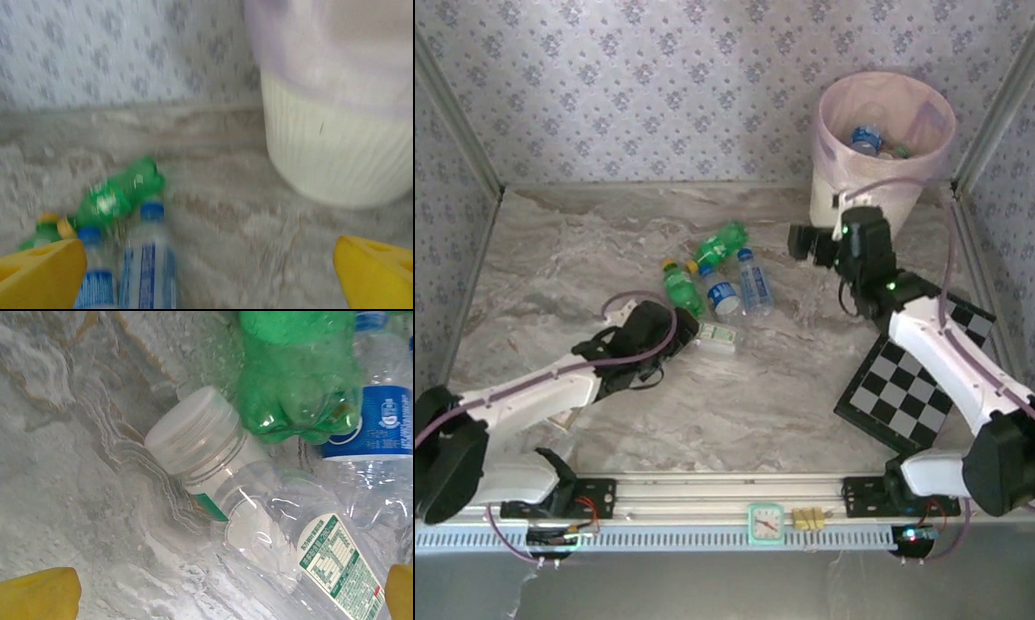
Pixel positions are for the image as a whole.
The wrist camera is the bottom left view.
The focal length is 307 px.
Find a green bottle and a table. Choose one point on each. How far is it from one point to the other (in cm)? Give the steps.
Green bottle: pixel (300, 358), depth ~ 13.6 cm
Table: pixel (51, 437), depth ~ 12.9 cm
Gap in the image plane ~ 11.4 cm
Depth gap = 13.6 - 12.9 = 0.7 cm
Total distance = sqrt(gap in the image plane**2 + depth gap**2) = sqrt(11.4**2 + 0.7**2) = 11.4 cm
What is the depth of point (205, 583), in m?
0.173
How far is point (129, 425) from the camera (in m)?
0.147
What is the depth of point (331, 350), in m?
0.139
